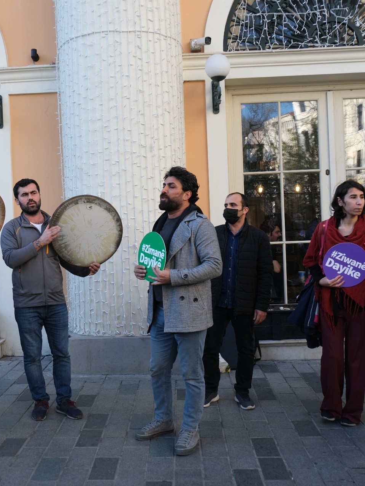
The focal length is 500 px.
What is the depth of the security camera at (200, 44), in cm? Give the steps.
Edge pixels: (190, 46), (211, 42)
True size ≈ 24.0 cm
Size in the image = √((211 - 190)² + (46 - 42)²) = 21 px
Distance = focal length · true size / size in the image = 500 · 24.0 / 21 = 571.4 cm
